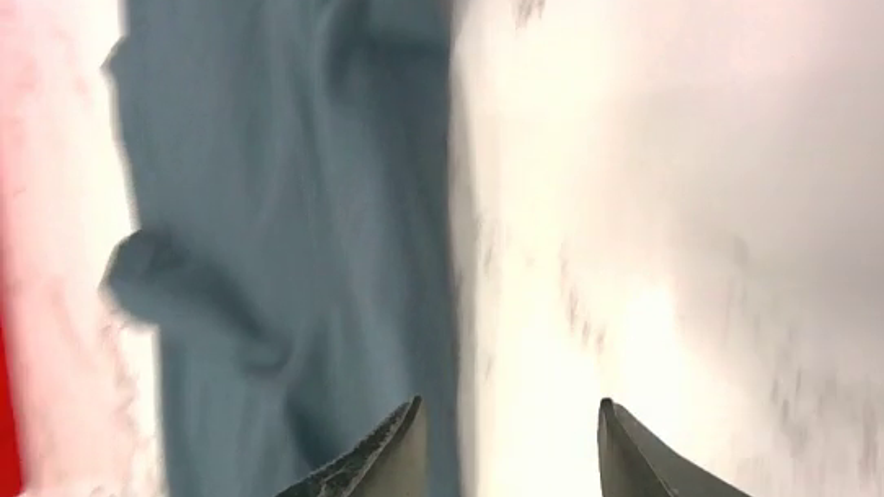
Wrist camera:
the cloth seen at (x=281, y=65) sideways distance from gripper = left: 10.6 cm
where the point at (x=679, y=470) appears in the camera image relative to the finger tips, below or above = below
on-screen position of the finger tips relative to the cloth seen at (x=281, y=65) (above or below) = below
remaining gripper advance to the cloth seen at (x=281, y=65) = 20.1 cm
